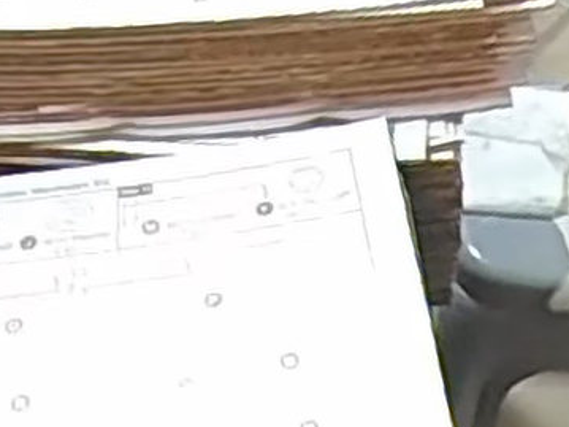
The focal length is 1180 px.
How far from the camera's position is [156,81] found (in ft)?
1.960

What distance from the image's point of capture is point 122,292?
0.549 metres

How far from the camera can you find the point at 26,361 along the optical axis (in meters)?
0.530

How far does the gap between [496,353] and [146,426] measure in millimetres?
670

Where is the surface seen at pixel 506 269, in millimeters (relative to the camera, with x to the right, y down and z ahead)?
(209, 51, 1139)

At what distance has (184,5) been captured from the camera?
0.550m

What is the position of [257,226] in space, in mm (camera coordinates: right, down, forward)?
(-13, 6, 574)

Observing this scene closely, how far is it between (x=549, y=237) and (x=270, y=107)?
1.916 feet

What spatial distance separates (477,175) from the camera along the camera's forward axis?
115.1cm

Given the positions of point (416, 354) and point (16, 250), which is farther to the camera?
point (16, 250)

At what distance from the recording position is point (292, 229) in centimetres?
56.7

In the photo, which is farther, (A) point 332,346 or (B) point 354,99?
(B) point 354,99

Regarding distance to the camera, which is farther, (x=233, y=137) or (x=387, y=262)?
(x=233, y=137)

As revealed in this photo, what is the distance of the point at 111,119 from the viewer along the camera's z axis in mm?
617

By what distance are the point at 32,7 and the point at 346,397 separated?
23.0 cm

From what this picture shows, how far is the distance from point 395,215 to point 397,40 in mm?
86

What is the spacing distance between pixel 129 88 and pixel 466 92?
0.575 feet

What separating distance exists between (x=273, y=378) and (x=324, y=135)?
14.5 centimetres

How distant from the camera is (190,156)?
23.93 inches

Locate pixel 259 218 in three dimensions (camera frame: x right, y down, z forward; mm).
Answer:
(-12, 2, 577)

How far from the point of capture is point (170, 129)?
2.025 ft
